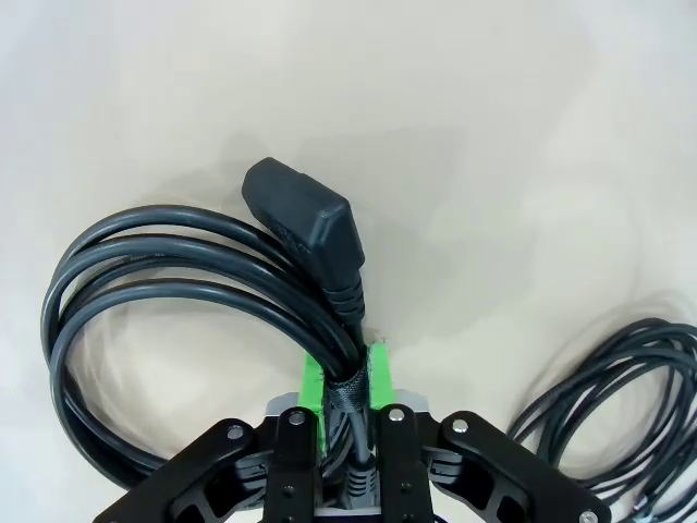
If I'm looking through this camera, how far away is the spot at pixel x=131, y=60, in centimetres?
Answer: That's 11.4 centimetres.
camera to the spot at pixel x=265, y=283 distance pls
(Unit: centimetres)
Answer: Roughly 12.3 centimetres from the viewpoint.
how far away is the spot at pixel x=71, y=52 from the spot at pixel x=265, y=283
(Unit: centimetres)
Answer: 12.1 centimetres
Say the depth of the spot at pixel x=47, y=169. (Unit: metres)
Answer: That's 0.123 metres.
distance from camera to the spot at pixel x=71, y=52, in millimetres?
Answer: Close to 109 millimetres.
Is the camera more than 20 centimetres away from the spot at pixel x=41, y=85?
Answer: no
